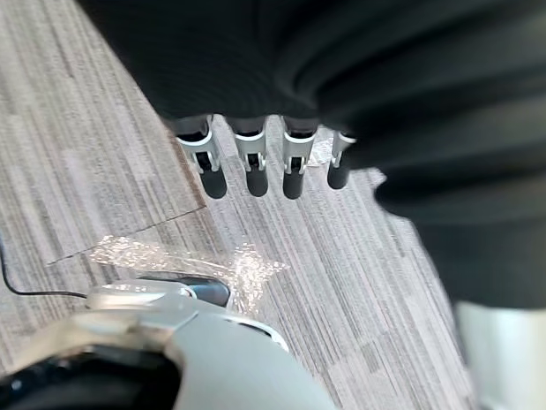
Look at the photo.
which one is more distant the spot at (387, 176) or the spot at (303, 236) The spot at (303, 236) is more distant.
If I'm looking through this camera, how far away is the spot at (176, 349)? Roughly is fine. Maybe 17 cm.
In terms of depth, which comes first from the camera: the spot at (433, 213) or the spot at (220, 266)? Going with the spot at (433, 213).
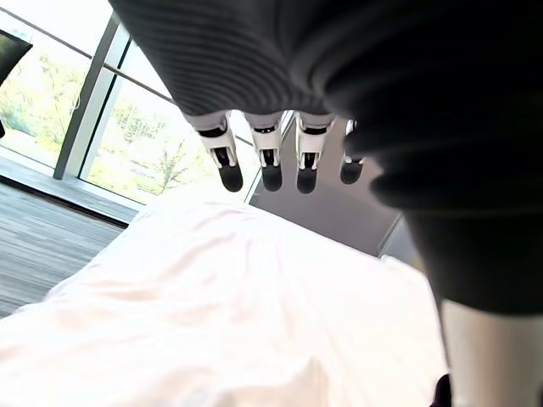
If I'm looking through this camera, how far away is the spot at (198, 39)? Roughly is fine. Maybe 6 cm.
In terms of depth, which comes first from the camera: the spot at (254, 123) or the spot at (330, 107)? Going with the spot at (330, 107).
